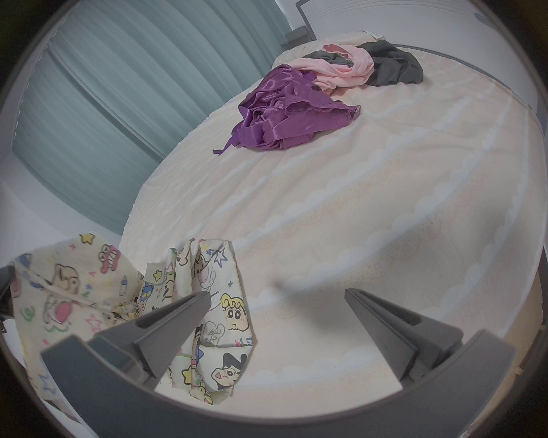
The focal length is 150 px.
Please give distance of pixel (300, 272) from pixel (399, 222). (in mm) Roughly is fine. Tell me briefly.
The estimated distance from pixel (399, 222) to pixel (300, 272) is 102mm.
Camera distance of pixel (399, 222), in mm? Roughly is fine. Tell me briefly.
Looking through the camera, pixel (399, 222) is about 107mm away.
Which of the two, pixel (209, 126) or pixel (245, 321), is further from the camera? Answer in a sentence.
Between pixel (245, 321) and pixel (209, 126), the one that lies farther from the camera is pixel (209, 126).
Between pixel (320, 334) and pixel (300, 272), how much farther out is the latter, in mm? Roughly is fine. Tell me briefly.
The difference in camera distance, pixel (300, 272) minus pixel (320, 334), is 34mm.
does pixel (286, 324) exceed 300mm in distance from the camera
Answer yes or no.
No.
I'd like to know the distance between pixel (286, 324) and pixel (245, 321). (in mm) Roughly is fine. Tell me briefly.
Taking depth into account, pixel (286, 324) and pixel (245, 321) are 43mm apart.
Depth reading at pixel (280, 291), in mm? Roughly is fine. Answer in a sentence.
Seen from the camera, pixel (280, 291) lies at a depth of 134mm.
